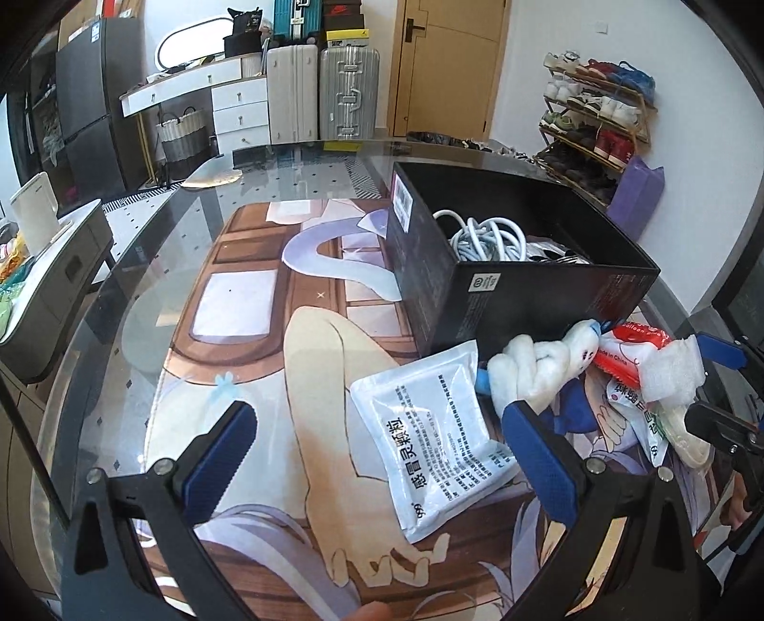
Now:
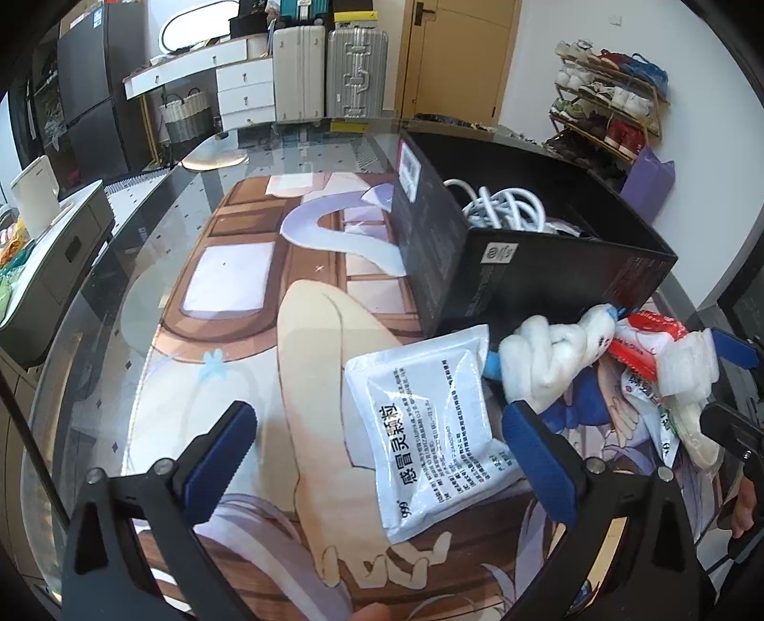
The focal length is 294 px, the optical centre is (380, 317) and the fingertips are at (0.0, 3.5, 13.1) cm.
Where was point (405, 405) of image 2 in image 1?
[409, 418]
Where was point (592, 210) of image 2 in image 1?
[578, 229]
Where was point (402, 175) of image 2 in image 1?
[396, 205]
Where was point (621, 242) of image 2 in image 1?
[602, 262]
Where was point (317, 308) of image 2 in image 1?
[320, 332]
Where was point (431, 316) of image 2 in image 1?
[425, 339]
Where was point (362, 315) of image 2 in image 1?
[362, 338]
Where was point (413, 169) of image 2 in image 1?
[406, 202]
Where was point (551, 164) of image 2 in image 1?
[538, 186]
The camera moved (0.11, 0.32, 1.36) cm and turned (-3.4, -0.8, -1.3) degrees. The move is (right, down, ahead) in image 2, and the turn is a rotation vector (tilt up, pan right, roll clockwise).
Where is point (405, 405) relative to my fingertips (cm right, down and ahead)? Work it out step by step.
Match in image 1: (409, 418)
Lens distortion: small
With the camera's turn undone = (409, 418) rotated by (3.4, 0.8, 1.3) degrees = (411, 400)
Shift in x = 411 - 405 = 6 px, too small to triangulate
Estimated depth ≈ 11.9 cm
Right of the camera = (x - centre x) * depth / focal length = (405 - 380) * 11.9 / 294 = 1.0 cm
Down from the camera = (y - centre y) * depth / focal length = (405 - 317) * 11.9 / 294 = 3.6 cm
From the fingertips = (right, down, depth) - fingertips = (1.0, 3.6, 11.9) - (0.0, 3.5, 13.1) = (1.0, 0.1, -1.2) cm
Would the fingertips close on that exact spot? yes
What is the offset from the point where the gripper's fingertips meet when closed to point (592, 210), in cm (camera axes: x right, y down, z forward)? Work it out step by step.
Match in image 1: (578, 229)
Lens distortion: too large to triangulate
Estimated depth ≈ 19.2 cm
Right of the camera ≈ 18.3 cm
Down from the camera ≈ -9.2 cm
From the fingertips = (right, down, depth) - fingertips = (18.3, -9.2, 19.2) - (0.0, 3.5, 13.1) = (18.3, -12.7, 6.1) cm
Would the fingertips close on that exact spot? no
